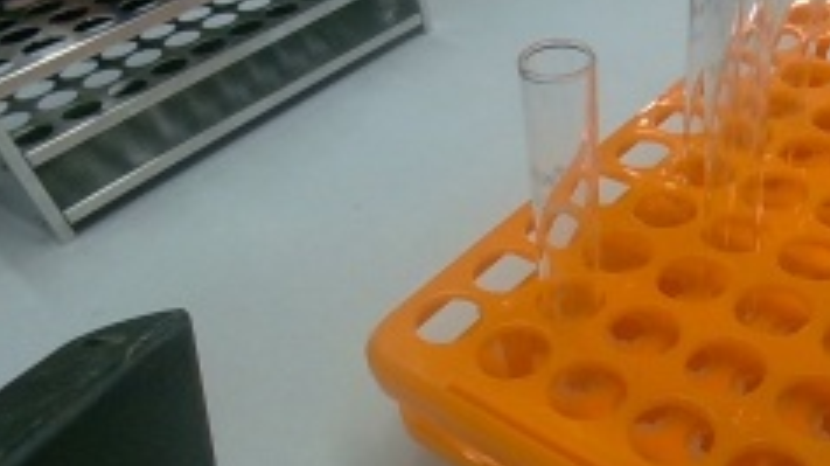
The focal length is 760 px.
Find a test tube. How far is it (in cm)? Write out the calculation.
Position in the image: (558, 61)
Edge pixels: (530, 182), (597, 177)
Size in the image = sqrt((597 - 530)^2 + (182 - 177)^2) = 67 px
Real size ≈ 1.4 cm
Distance = focal length * real size / size in the image = 760 * 1.4 / 67 = 15.9 cm
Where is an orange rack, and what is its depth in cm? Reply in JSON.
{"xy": [695, 425], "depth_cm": 16.8}
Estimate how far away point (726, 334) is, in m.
0.179
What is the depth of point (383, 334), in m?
0.197
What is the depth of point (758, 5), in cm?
17.0
